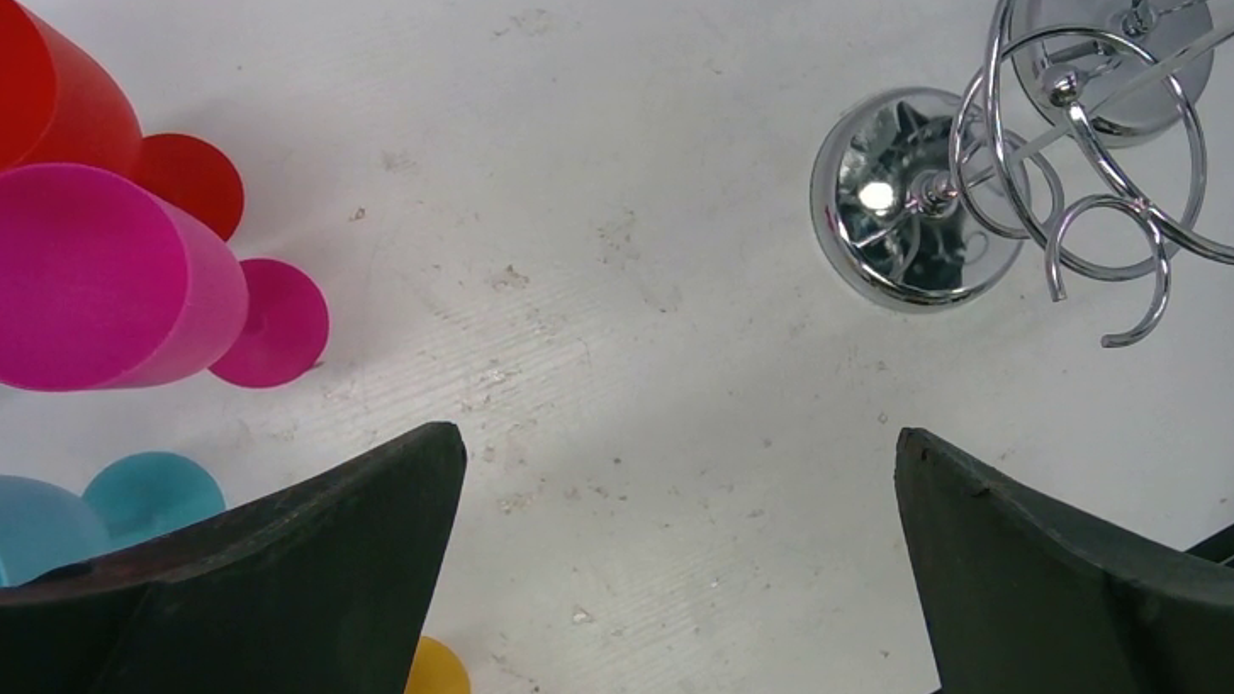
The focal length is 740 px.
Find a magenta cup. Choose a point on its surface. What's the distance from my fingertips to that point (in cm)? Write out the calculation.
Where the fingertips would meet: at (676, 440), depth ≈ 14.9 cm
Magenta cup: at (114, 275), depth ≈ 26.6 cm
Forward = object depth − fingertip depth = 26.6 − 14.9 = 11.7 cm
Right of the fingertips ≈ -21.0 cm
Down from the fingertips ≈ -4.7 cm
Total distance = √(forward² + right² + down²) = √(11.7² + (-21.0)² + (-4.7)²) = 24.5 cm
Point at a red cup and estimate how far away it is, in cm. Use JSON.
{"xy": [58, 109], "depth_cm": 26.1}
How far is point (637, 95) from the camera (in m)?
0.46
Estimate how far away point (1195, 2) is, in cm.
52.6
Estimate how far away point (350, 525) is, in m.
0.10
